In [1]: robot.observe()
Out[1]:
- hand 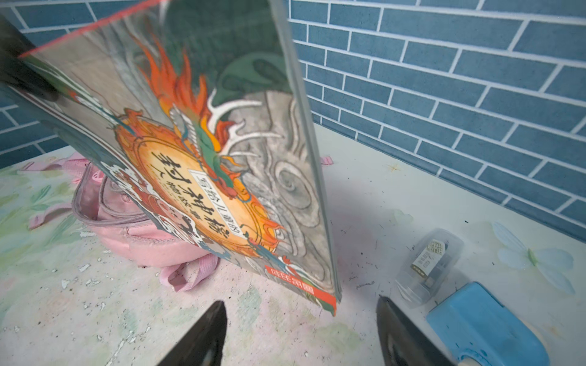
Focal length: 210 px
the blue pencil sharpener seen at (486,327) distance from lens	20.7 cm
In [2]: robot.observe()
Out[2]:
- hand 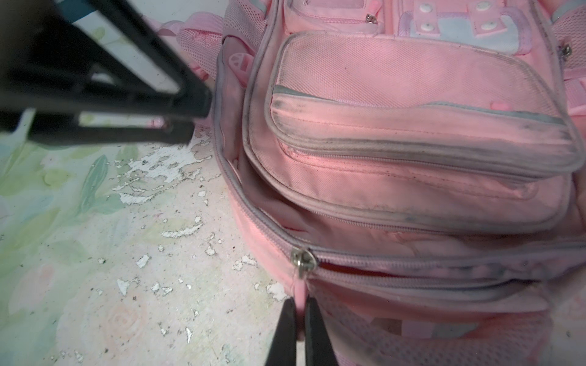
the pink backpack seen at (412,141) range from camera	12.7 cm
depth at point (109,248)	20.3 cm
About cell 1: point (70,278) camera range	29.7 cm
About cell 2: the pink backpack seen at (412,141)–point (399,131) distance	1.0 cm
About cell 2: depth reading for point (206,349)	16.9 cm
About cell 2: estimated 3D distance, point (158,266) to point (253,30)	22.7 cm
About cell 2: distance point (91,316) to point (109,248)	5.5 cm
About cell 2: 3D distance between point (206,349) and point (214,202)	12.0 cm
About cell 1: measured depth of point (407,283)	28.2 cm
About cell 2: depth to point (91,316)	18.3 cm
